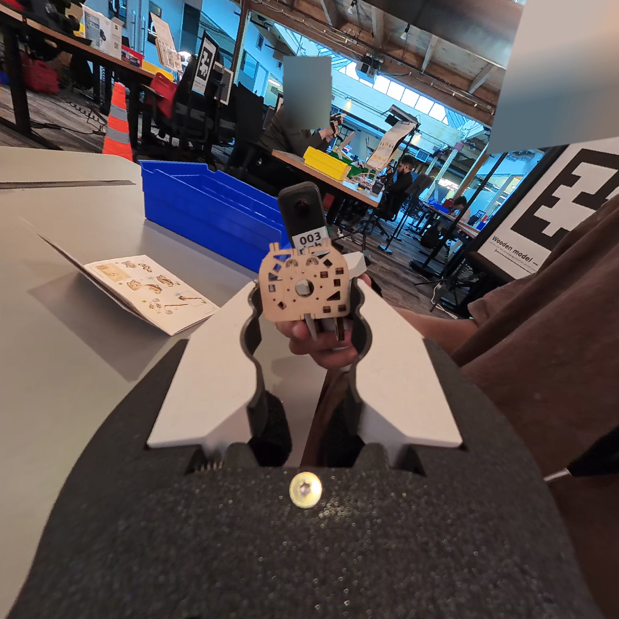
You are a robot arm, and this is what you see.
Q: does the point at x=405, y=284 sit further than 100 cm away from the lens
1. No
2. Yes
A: 2
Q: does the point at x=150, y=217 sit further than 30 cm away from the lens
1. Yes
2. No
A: 1
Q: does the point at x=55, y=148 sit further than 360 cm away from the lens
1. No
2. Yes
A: 1
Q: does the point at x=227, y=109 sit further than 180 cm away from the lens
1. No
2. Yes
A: 2
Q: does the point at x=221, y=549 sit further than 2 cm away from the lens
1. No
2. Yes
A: 2
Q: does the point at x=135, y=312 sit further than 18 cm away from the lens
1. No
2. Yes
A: 2
